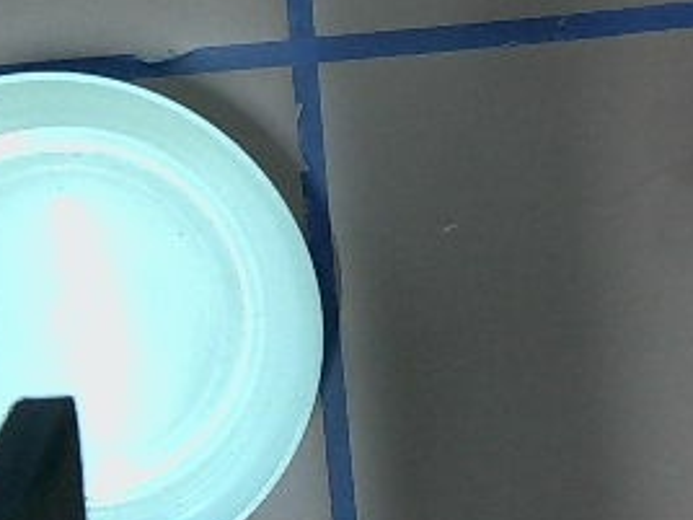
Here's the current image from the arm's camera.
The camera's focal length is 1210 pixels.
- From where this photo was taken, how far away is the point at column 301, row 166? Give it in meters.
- 0.466 meters
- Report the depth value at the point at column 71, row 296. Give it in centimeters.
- 47.1 centimeters
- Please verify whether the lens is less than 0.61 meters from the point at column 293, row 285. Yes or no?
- Yes
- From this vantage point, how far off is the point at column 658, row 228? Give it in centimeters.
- 47.2 centimeters
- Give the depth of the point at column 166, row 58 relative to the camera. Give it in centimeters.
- 45.6 centimeters
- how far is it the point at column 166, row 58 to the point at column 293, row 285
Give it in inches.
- 3.9 inches
